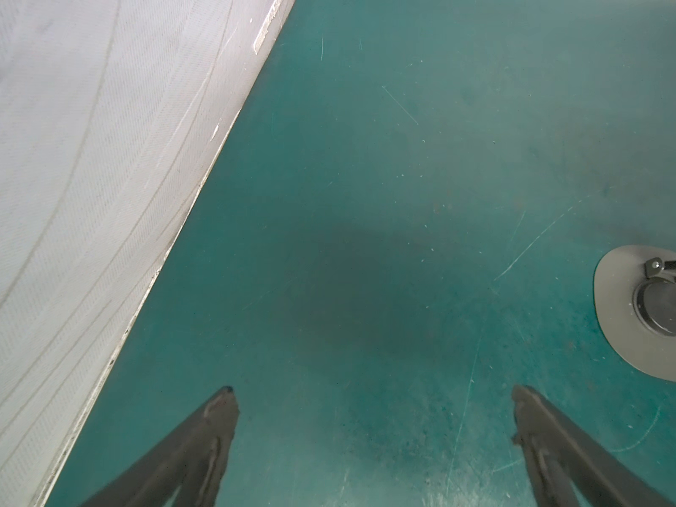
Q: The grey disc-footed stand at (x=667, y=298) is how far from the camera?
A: roughly 18.5 cm
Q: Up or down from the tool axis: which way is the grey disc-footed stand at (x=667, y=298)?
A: down
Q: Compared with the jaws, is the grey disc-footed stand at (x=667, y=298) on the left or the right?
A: right
